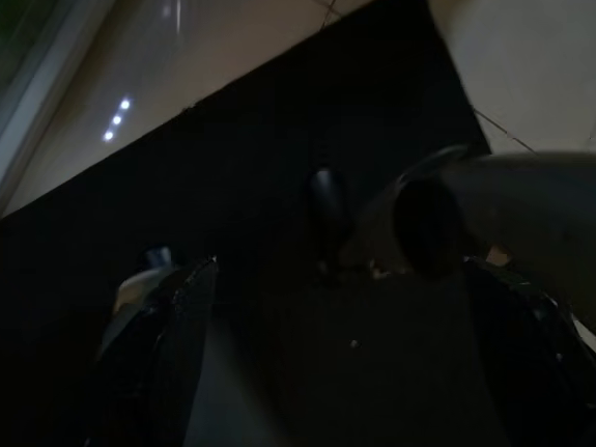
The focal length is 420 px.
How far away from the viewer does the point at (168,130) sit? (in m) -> Approximately 0.596 meters
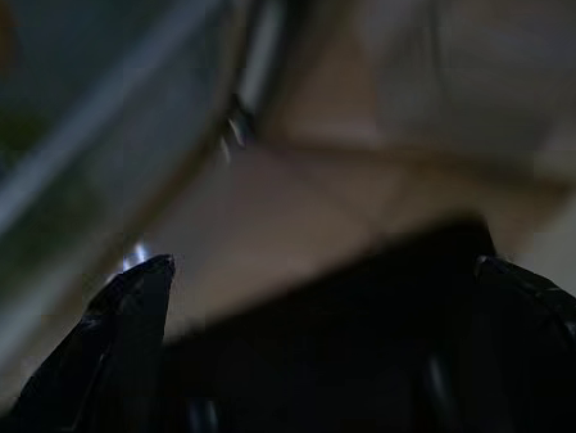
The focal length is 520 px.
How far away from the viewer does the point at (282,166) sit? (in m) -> Approximately 0.746 meters
